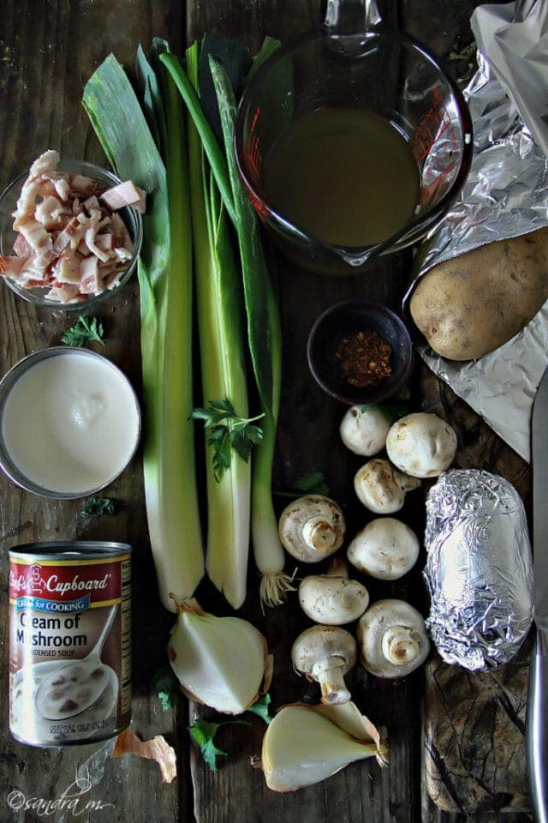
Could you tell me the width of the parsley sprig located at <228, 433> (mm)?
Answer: 38
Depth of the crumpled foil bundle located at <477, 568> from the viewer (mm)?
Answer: 534
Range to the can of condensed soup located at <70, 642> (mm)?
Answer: 507
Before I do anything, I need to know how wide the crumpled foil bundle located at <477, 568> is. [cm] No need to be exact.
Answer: 6
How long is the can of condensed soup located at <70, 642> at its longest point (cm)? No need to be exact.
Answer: 10
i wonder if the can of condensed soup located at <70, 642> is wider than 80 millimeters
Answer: no
